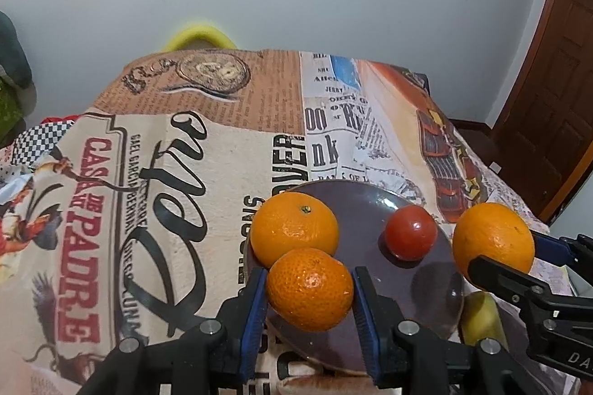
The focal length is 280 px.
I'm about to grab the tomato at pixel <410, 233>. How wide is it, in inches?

1.9

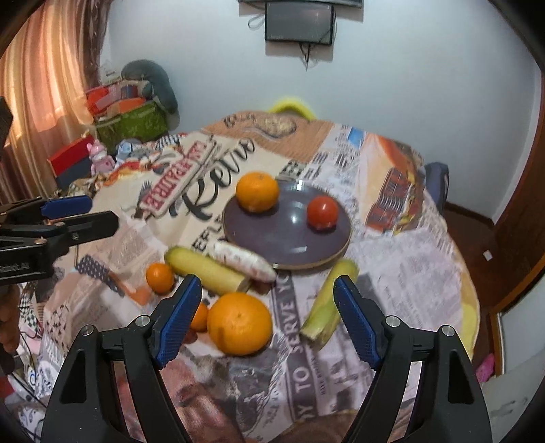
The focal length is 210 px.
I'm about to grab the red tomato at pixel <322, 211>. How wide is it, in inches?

1.8

